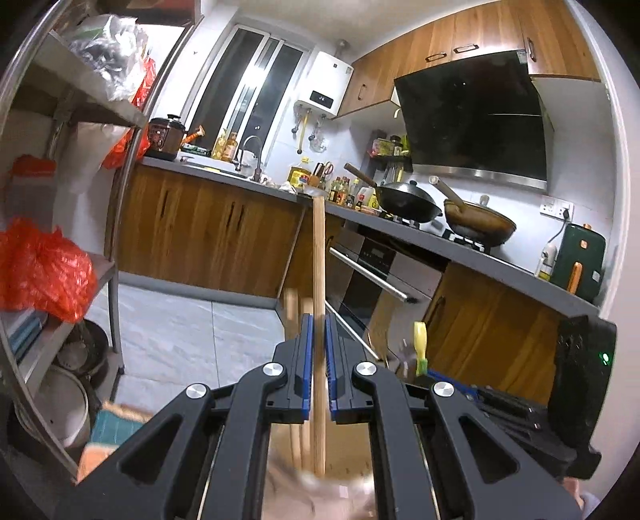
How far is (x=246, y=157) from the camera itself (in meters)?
1.764

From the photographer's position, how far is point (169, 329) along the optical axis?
3.487 feet

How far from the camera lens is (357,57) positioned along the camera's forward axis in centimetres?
164.8

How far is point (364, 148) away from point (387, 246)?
4.497 ft

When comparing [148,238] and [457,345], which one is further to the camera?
[148,238]

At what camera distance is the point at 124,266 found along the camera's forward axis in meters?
1.173

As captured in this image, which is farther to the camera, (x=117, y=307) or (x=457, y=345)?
(x=117, y=307)

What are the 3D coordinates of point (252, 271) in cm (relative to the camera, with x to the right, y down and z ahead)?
(-41.3, 5.5, 152.9)

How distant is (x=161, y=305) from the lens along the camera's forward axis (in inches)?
47.76

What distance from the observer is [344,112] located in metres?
1.671

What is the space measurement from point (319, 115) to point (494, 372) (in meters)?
2.111

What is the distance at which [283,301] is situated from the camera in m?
1.568

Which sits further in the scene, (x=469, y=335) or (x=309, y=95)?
(x=309, y=95)

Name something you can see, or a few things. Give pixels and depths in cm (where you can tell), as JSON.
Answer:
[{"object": "pale holder", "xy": [320, 480]}, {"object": "single wooden chopstick", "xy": [319, 280], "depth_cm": 13.4}]

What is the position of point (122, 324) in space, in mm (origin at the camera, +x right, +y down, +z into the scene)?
(-965, 309, 910)

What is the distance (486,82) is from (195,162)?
6.241 ft

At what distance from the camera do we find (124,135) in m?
0.508

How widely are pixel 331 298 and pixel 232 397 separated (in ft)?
3.356
